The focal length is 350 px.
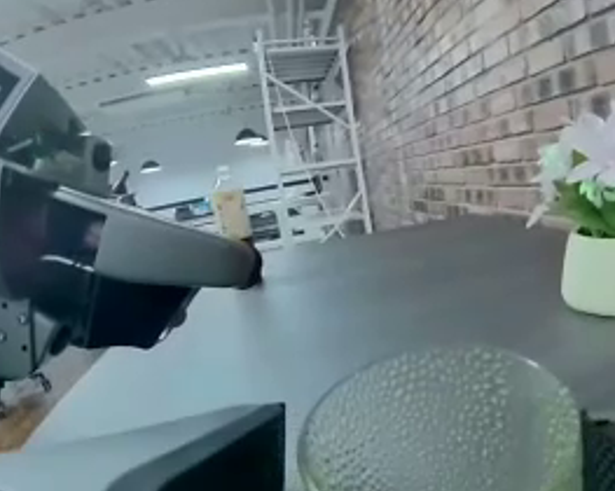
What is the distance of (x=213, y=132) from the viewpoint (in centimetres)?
467.2

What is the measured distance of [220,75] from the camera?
13.317 feet

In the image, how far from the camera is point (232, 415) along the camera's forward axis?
3.33 inches

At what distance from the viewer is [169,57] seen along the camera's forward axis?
421.0 cm

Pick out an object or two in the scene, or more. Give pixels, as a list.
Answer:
- pale green textured glass cup [440, 487]

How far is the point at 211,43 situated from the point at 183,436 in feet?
15.960

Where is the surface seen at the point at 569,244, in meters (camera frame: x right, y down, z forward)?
(0.254, 0.000, 0.282)

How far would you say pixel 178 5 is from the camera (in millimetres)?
3114

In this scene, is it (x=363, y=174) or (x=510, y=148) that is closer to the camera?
(x=510, y=148)

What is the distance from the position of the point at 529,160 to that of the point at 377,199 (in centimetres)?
157.5

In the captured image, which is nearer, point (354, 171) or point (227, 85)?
point (354, 171)

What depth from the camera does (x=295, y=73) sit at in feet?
9.045

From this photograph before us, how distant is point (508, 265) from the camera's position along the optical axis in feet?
1.485

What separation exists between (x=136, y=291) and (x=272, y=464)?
0.154 meters

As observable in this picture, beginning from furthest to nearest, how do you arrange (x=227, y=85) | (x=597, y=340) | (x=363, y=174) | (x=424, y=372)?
(x=227, y=85) > (x=363, y=174) > (x=597, y=340) > (x=424, y=372)

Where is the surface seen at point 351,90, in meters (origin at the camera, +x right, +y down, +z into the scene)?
(0.269, -1.101, 2.390)

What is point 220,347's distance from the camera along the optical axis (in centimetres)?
42.6

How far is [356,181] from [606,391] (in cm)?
261.0
